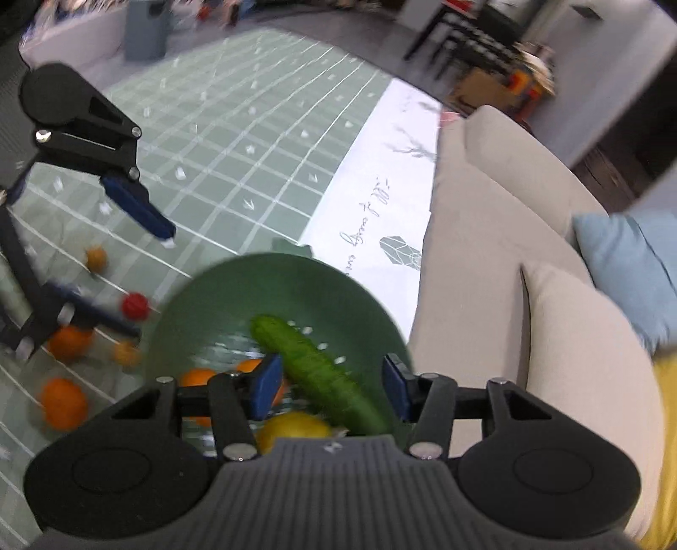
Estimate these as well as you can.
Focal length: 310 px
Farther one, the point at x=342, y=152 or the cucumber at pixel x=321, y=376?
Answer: The point at x=342, y=152.
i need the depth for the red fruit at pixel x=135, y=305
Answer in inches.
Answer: Roughly 9.3 in.
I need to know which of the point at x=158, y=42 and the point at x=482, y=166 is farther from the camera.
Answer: The point at x=158, y=42.
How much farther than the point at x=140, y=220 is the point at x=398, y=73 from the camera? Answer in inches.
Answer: Roughly 75.1 in.
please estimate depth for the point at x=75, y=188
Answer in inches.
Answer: Roughly 11.2 in.
